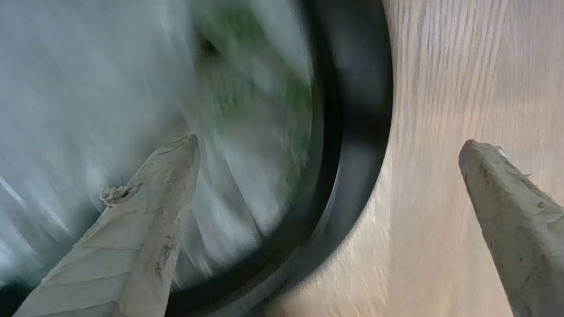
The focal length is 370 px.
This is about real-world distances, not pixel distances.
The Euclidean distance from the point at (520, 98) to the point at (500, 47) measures 8.8 centimetres.
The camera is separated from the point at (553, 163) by 54.2 centimetres.
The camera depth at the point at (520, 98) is 48.2 centimetres.
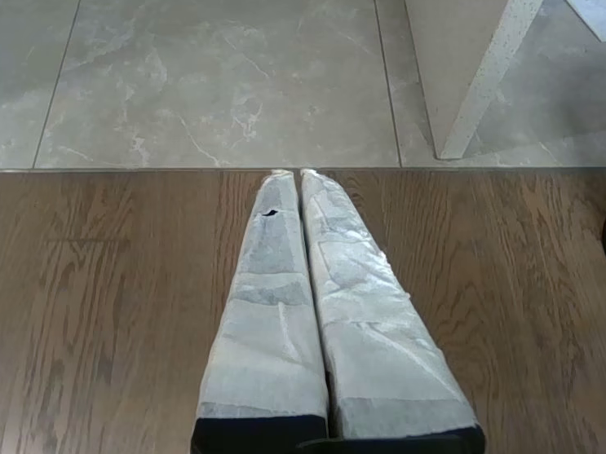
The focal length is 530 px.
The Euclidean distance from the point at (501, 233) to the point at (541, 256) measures 6.4 centimetres.
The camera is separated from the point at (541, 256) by 82.9 centimetres.
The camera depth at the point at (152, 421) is 67.2 centimetres.
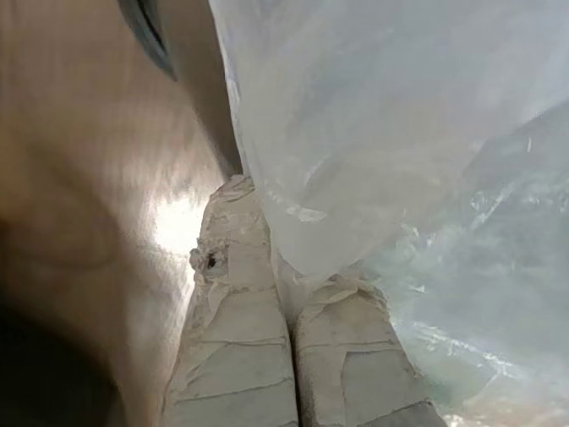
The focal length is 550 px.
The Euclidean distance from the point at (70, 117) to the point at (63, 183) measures 6.8 centimetres.
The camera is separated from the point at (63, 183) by 50.6 centimetres.
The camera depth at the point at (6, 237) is 53.0 centimetres.
